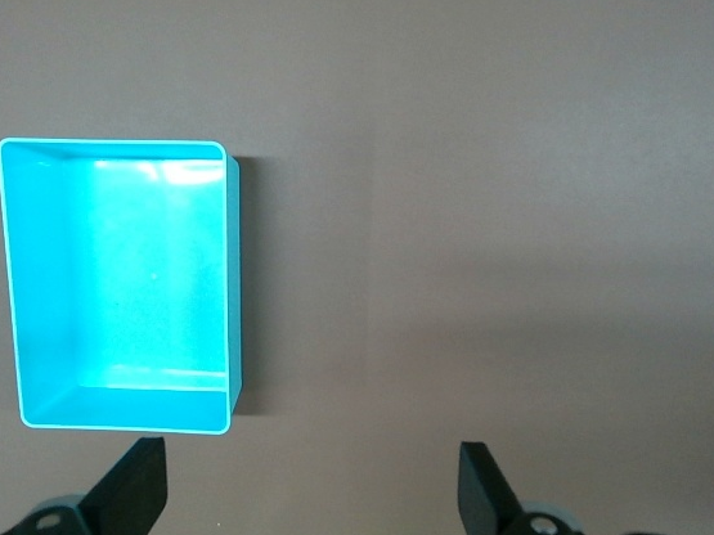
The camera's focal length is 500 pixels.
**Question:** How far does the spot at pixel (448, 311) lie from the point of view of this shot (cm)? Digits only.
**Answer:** 63.2

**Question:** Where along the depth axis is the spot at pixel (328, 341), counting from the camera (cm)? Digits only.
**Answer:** 63.6

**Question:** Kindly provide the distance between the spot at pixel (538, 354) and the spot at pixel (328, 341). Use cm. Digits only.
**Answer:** 26.9

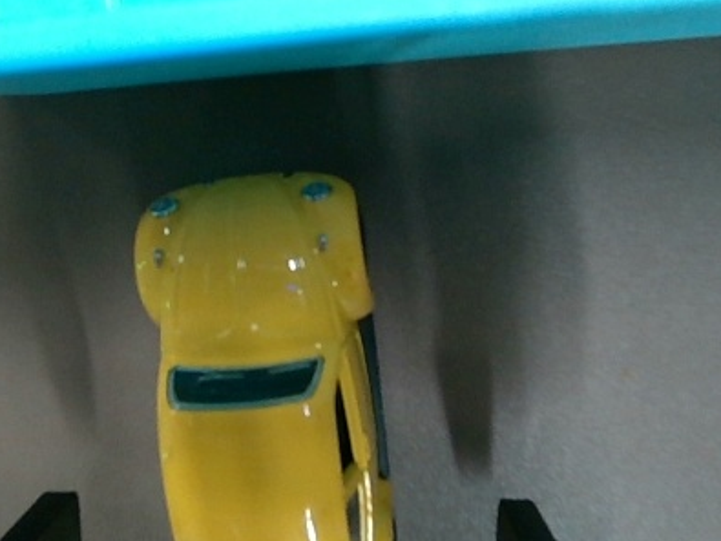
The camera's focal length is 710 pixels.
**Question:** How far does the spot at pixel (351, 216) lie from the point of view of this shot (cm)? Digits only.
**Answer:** 13.9

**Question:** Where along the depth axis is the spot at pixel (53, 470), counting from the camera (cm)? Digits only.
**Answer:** 16.6

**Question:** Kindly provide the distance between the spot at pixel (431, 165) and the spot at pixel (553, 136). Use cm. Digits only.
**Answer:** 2.5

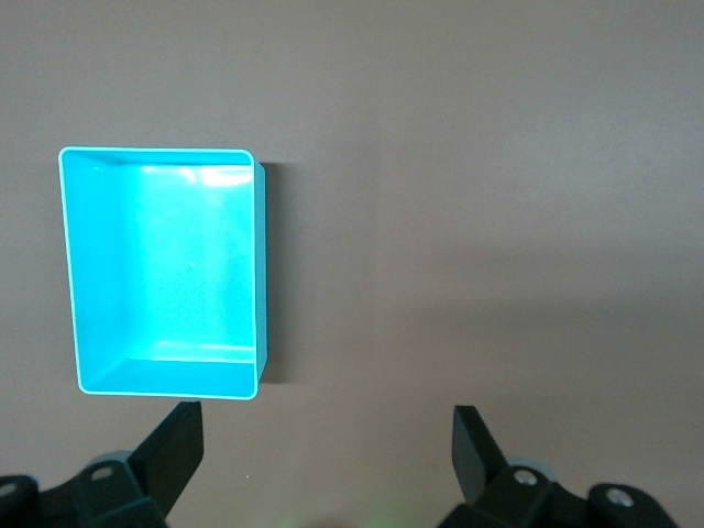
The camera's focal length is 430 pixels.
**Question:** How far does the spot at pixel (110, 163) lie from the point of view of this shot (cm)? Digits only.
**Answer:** 59.4

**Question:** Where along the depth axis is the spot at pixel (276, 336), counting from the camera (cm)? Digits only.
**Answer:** 64.6

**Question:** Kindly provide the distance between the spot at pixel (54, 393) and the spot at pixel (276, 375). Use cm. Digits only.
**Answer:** 35.6

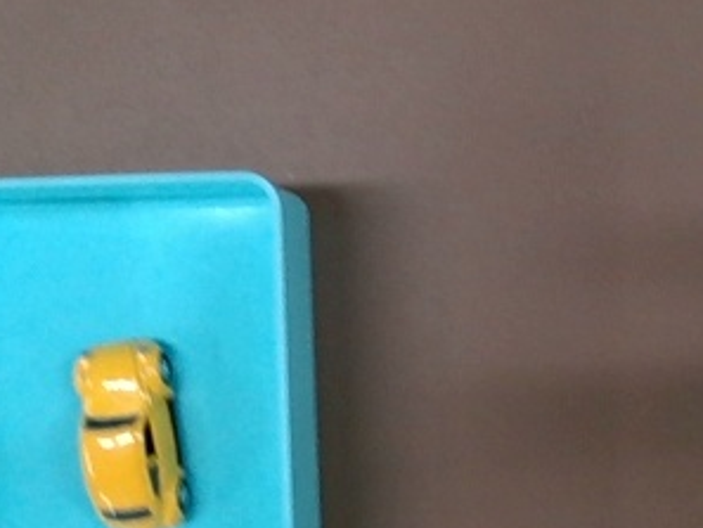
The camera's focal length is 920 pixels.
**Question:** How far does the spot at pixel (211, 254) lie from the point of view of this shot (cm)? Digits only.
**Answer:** 49.4

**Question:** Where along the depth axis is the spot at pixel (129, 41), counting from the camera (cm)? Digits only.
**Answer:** 49.0

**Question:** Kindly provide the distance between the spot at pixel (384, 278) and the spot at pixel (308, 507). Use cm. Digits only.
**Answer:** 12.2

